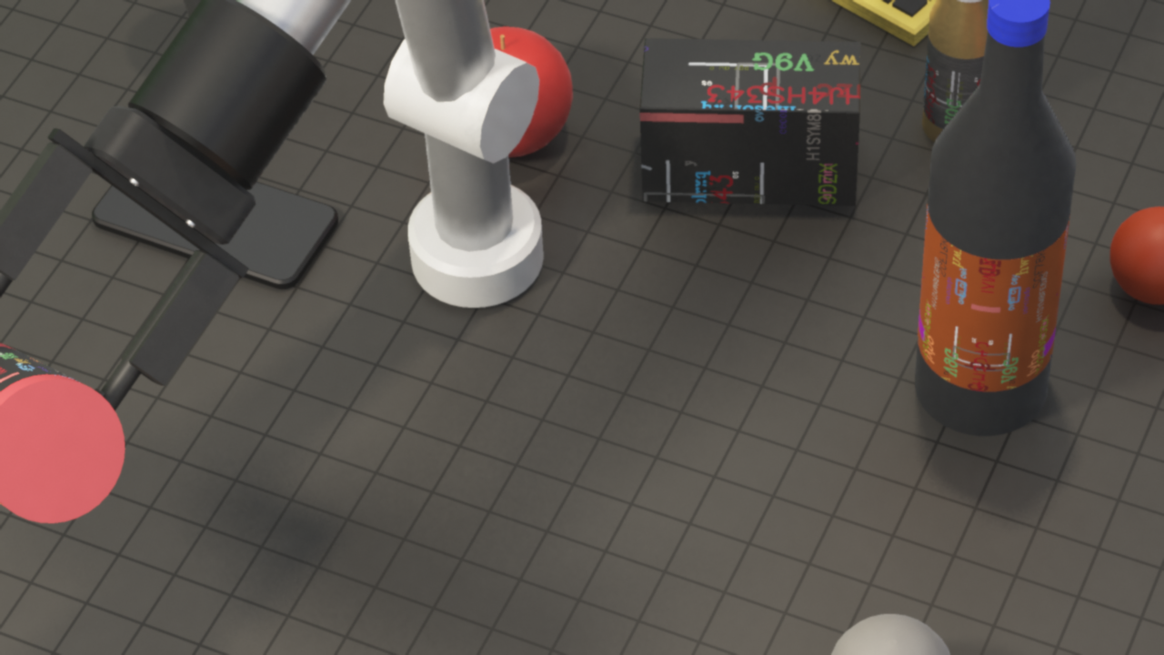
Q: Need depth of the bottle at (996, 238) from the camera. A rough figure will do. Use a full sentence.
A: The picture puts the bottle at (996, 238) at a depth of 1.6 meters.
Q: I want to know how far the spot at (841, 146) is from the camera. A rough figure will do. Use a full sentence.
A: Looking through the camera, the spot at (841, 146) is about 1.8 meters away.
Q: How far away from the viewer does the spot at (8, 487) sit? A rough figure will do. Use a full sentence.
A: The range from the camera to the spot at (8, 487) is 1.3 meters.
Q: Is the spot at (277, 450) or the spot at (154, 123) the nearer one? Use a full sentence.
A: Measured from the camera, the closer of the spot at (277, 450) and the spot at (154, 123) is the spot at (154, 123).
